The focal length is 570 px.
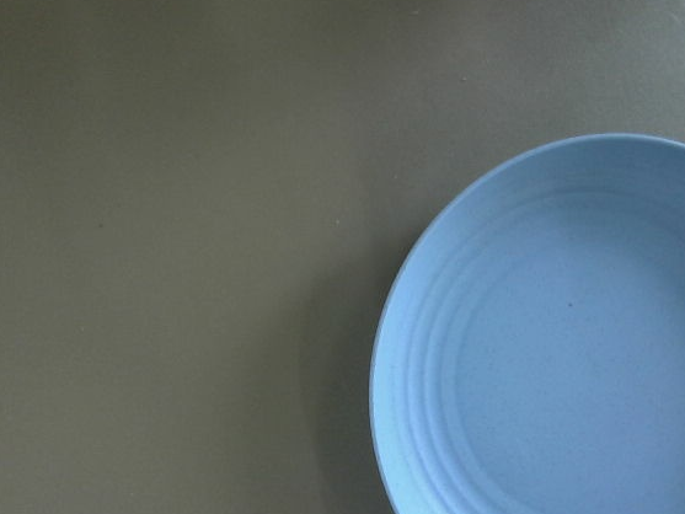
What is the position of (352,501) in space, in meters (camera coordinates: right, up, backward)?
(0.005, -0.114, -0.265)

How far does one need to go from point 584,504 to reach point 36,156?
0.304 metres

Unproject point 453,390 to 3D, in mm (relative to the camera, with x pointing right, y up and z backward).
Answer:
(52, -63, -268)

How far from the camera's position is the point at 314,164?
27.2 centimetres

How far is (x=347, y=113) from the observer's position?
27.5 centimetres

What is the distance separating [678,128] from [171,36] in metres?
0.253

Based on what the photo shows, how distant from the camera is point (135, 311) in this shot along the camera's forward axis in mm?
259

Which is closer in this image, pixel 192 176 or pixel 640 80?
pixel 192 176

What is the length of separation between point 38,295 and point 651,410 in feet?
0.962

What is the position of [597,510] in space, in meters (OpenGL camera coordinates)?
(0.122, -0.122, -0.273)

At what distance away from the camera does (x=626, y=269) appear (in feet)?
0.920

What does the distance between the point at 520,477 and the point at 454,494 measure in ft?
0.111

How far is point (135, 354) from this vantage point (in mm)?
258

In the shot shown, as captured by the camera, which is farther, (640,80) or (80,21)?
(640,80)

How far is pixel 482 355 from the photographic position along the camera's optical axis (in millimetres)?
271

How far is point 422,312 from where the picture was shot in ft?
0.857

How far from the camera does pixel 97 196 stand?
260mm

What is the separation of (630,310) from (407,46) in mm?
167

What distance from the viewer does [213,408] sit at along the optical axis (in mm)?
260

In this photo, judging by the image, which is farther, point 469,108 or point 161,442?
point 469,108
